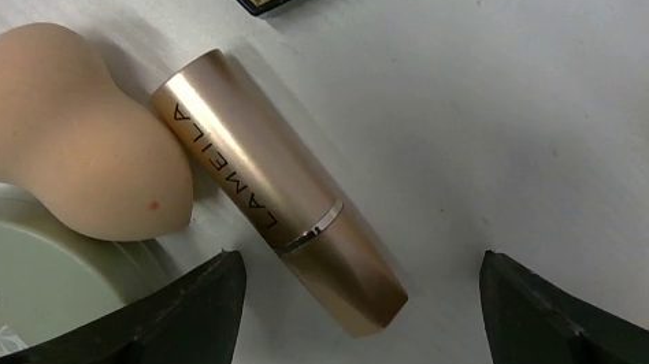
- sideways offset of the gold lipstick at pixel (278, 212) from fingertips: left: 1.9 centimetres
